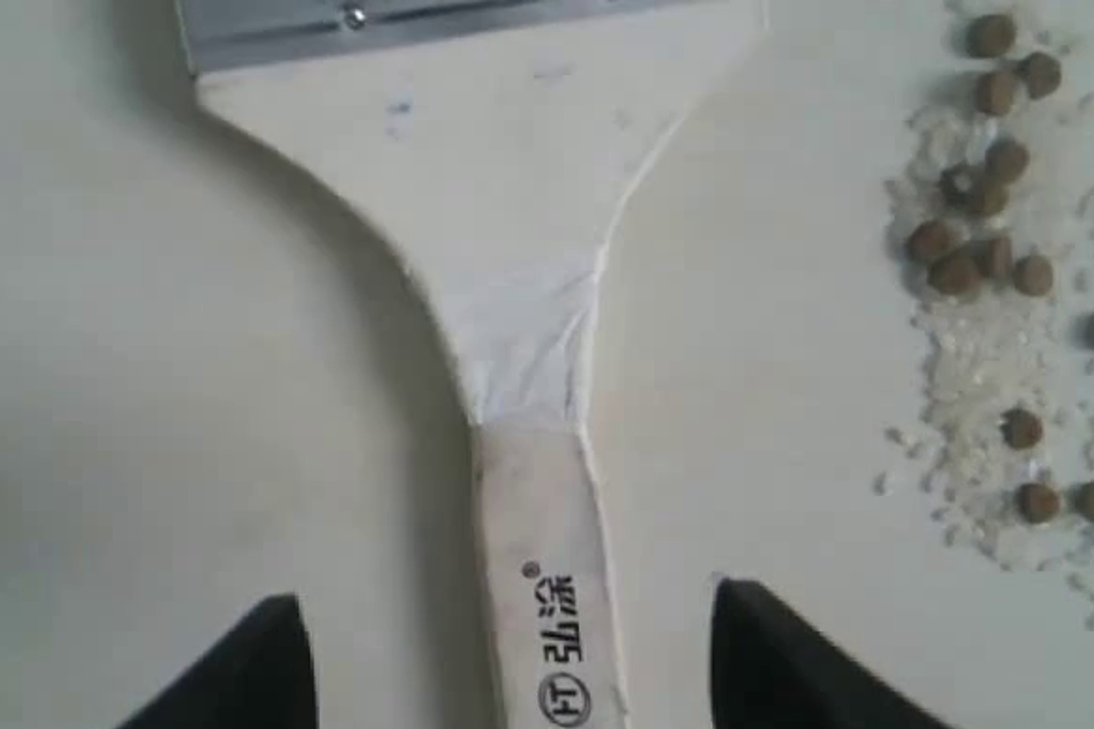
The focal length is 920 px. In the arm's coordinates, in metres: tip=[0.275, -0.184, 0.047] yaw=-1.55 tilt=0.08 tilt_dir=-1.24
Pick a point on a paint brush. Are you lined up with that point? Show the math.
Paint brush: at (534, 376)
Spot straight below the gripper: (489, 489)
Gap right in the picture ≈ 0.009 m
Gap up in the picture ≈ 0.020 m
Picture right, in the arm's axes = (cos(yaw), sin(yaw)) = (cos(-1.55), sin(-1.55)) = (0.021, -1.000)
Picture up, in the arm's axes = (-sin(yaw), cos(yaw)) = (1.000, 0.021)
Move = gap right × picture right + gap up × picture up = 0.009 × (0.021, -1.000) + 0.020 × (1.000, 0.021) = (0.020, -0.009) m
New position = tip + move = (0.275, -0.184) + (0.020, -0.009) = (0.295, -0.193) m
Distance to move = √(0.020² + (-0.009)²) = 0.022 m
Lined up (within 0.02 m)? 0.022 ≥ 0.02, so no
